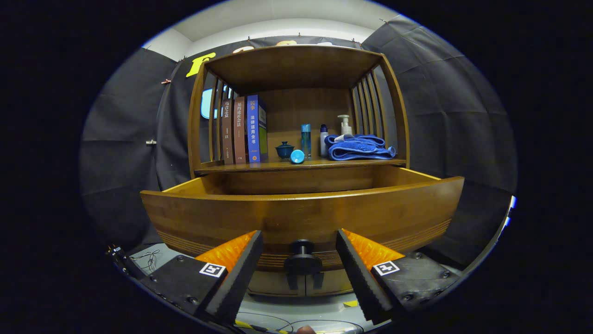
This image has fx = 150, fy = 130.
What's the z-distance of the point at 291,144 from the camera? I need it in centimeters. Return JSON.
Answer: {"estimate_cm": 65.5}
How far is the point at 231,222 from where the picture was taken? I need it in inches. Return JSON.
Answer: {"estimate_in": 5.6}
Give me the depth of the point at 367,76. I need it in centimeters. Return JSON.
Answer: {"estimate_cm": 40.9}
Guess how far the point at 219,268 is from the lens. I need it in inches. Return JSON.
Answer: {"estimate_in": 2.4}
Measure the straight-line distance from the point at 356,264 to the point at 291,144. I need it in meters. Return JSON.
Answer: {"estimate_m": 0.620}
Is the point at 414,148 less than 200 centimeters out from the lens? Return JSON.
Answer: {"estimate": true}
